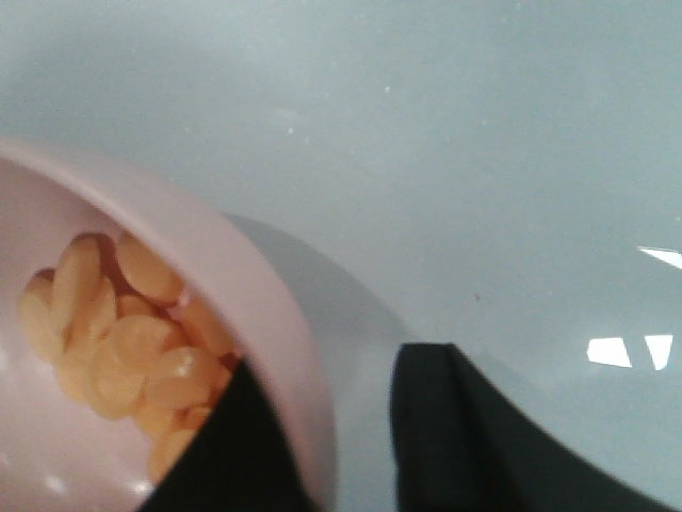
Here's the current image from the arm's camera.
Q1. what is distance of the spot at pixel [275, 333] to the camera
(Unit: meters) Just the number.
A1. 0.128

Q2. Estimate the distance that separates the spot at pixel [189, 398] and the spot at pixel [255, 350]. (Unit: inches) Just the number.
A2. 1.4

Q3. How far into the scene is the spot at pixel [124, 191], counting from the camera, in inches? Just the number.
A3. 4.9

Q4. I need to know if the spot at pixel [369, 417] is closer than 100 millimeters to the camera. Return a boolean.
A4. False

